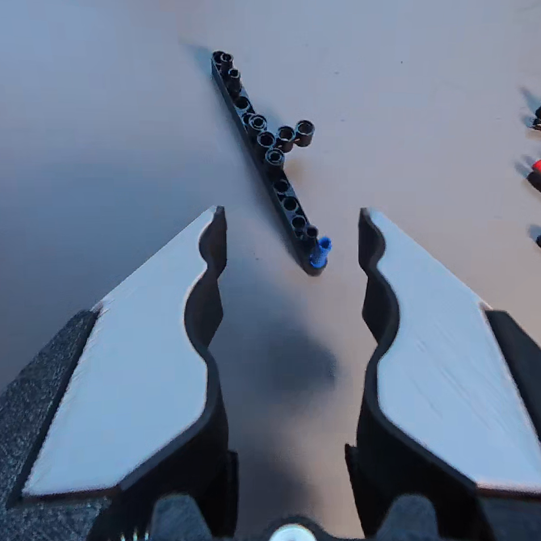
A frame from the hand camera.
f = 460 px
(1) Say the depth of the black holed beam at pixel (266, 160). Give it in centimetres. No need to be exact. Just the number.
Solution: 17
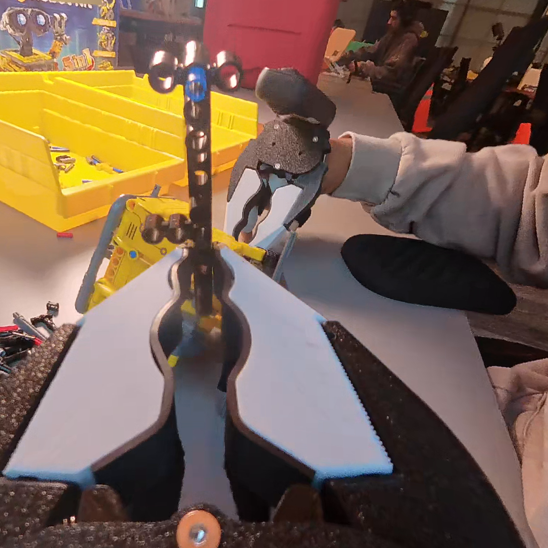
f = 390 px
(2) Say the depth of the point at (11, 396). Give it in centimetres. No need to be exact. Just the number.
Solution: 7
